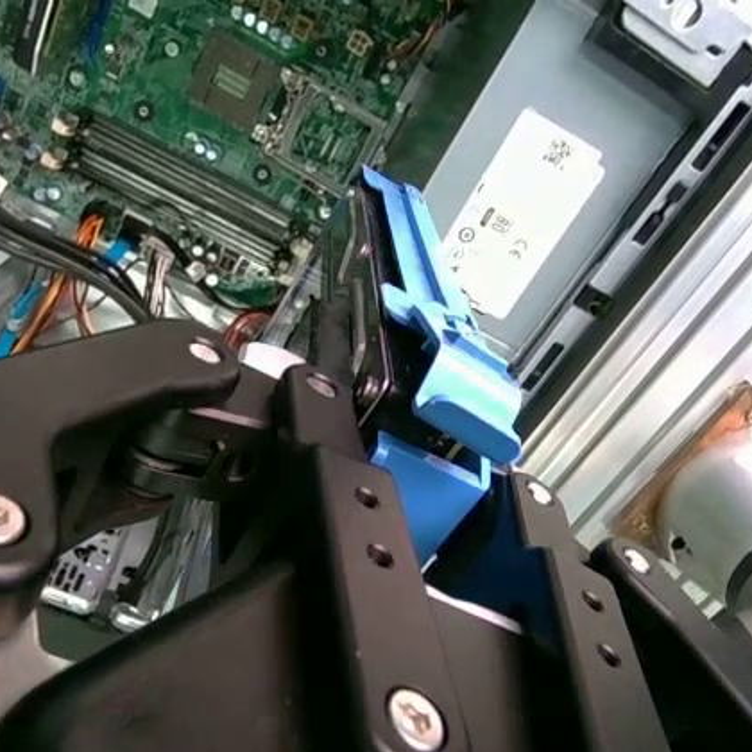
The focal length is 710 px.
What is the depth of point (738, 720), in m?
0.092
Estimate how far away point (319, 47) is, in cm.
38.2
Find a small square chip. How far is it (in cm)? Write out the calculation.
Location: (233, 79)
Edges: (198, 63), (270, 99)
Size in the image = sqrt((270 - 198)^2 + (99 - 63)^2) = 80 px
Actual size: about 4.3 cm
Depth = focal length * actual size / size in the image = 710 * 4.3 / 80 = 38.2 cm
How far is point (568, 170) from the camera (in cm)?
28.2
